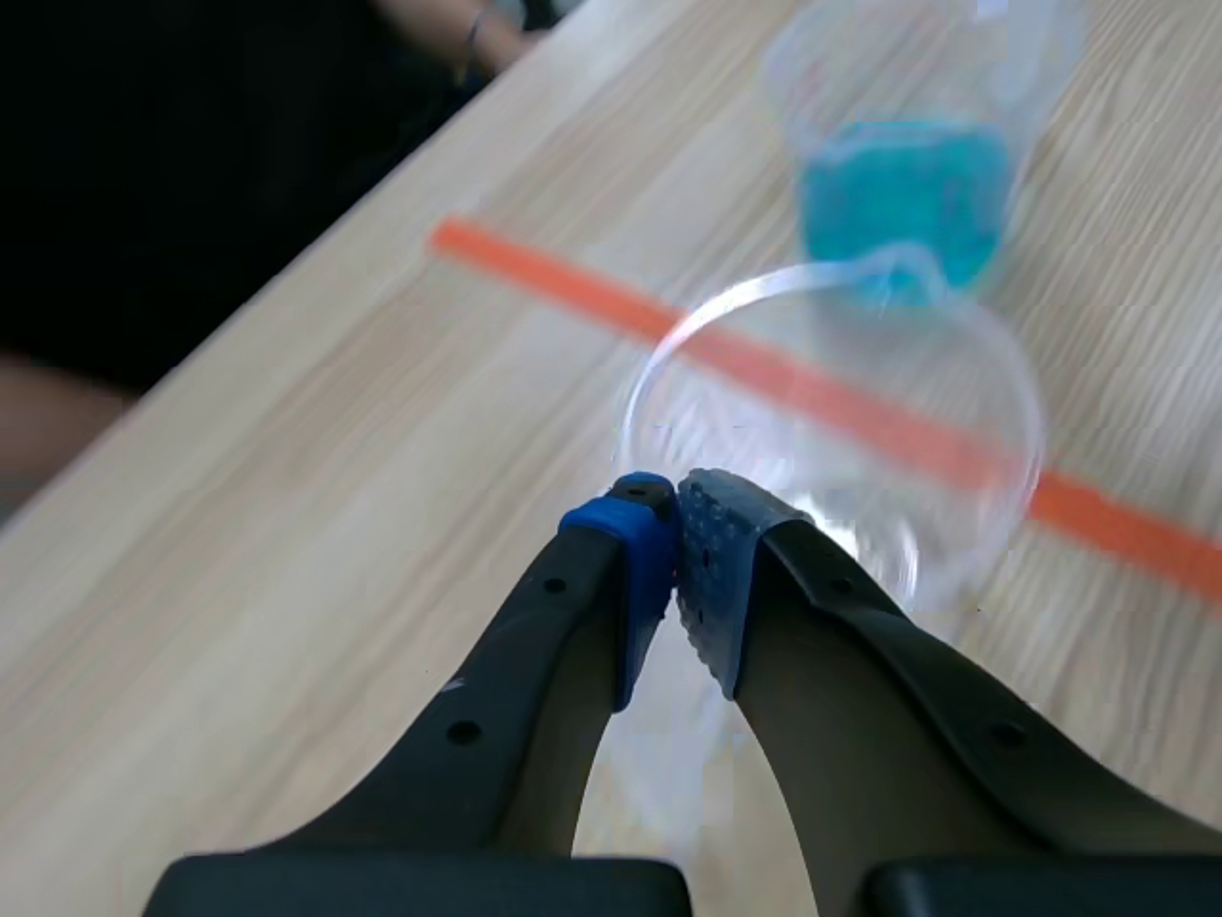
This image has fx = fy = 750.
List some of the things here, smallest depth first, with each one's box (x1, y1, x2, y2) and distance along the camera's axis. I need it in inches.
1. orange tape strip: [432, 220, 1222, 606]; 9.3 in
2. clear plastic cup: [621, 246, 1044, 638]; 10.4 in

